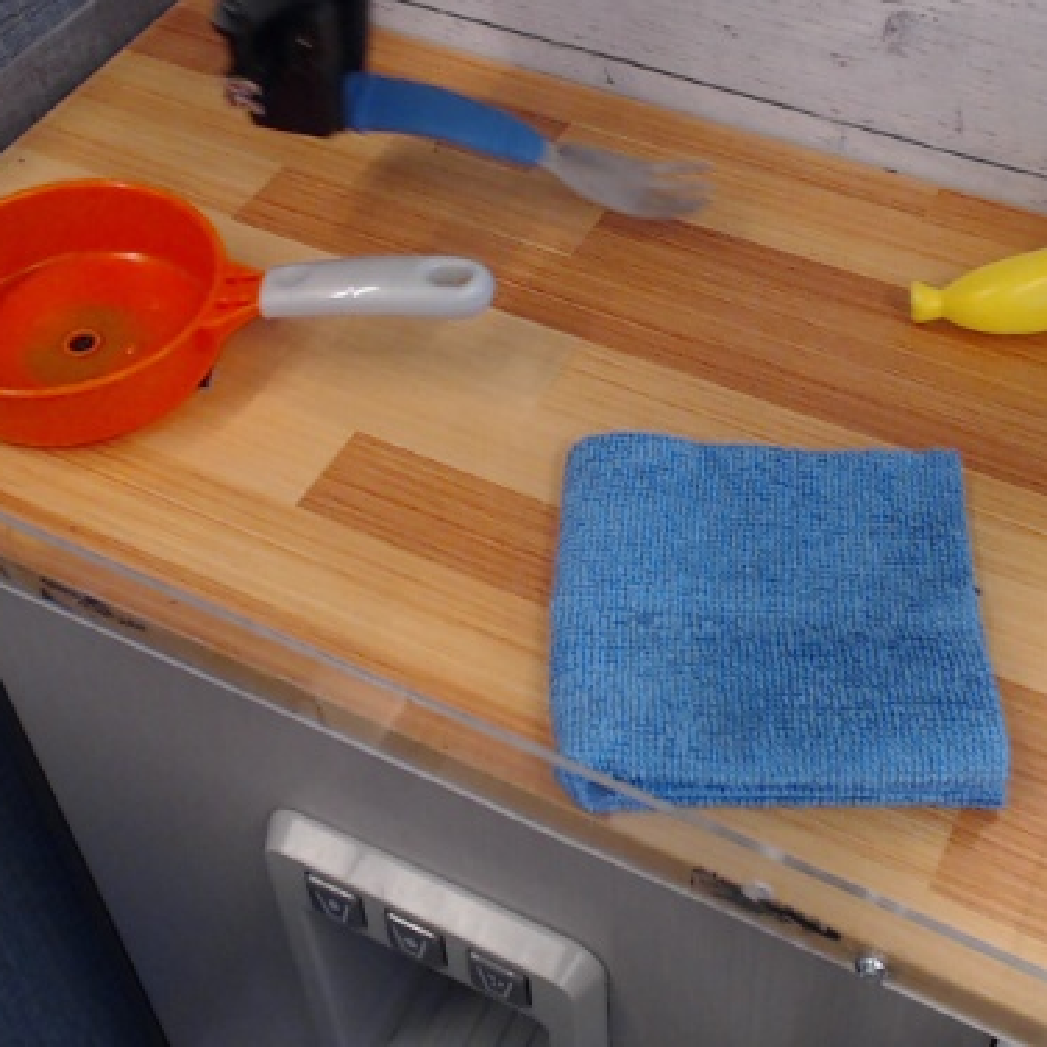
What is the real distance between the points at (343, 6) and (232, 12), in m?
0.075
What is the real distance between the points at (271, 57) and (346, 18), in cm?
6.0
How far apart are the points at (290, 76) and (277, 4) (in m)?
0.048
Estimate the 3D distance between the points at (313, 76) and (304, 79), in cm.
1.4
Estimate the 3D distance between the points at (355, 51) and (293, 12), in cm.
6.0
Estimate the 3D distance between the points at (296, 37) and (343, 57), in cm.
5.8
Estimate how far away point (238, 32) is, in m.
0.436
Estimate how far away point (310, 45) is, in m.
0.462
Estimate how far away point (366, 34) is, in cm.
51.2
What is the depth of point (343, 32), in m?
0.510
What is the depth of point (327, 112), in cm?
48.5
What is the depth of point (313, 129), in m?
0.497
